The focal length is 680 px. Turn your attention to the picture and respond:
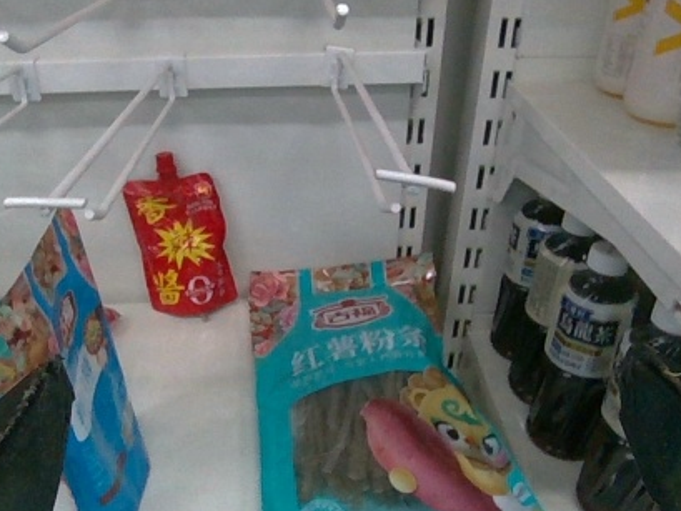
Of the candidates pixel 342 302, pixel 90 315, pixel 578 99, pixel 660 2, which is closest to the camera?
pixel 90 315

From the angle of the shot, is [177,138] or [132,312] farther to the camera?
[132,312]

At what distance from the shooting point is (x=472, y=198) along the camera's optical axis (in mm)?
715

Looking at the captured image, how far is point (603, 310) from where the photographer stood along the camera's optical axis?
556 mm

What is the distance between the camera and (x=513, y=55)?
2.122 feet

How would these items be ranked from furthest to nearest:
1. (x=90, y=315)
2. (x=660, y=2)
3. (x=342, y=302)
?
(x=342, y=302)
(x=660, y=2)
(x=90, y=315)

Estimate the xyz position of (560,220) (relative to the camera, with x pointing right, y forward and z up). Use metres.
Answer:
(0.207, 0.657, 0.034)

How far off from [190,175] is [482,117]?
296 millimetres

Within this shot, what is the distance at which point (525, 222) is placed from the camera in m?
0.684

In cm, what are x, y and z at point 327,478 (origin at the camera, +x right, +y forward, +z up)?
(-1.1, 49.7, -16.4)

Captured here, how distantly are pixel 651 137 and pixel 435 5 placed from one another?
0.223 m

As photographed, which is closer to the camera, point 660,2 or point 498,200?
point 660,2

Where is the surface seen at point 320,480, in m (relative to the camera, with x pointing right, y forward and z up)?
(-0.016, 0.498, -0.166)

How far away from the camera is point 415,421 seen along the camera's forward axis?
20.90 inches

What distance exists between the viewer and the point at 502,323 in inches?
28.93

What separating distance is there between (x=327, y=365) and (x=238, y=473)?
0.398 feet

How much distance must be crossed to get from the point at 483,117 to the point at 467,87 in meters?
0.036

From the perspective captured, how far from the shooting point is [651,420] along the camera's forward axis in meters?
0.098

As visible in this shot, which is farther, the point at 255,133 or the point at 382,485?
the point at 255,133

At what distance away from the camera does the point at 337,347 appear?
24.17 inches

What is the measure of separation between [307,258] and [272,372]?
16.0cm

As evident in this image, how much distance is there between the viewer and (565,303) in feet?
1.898

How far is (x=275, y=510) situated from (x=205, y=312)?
0.274 metres
